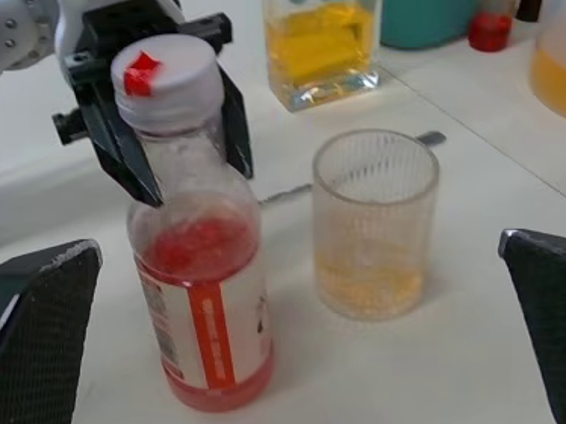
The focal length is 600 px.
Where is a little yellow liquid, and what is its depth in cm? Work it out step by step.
Location: (366, 283)
Edge pixels: (318, 284), (420, 298)
Span in the image = √((420 − 318)² + (298 − 284)²) = 103 px
Actual span ≈ 6.3 cm
Distance = focal length × actual span / span in the image = 600 × 6.3 / 103 = 36.7 cm
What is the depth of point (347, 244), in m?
0.326
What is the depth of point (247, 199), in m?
0.261
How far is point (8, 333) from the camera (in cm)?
6.7
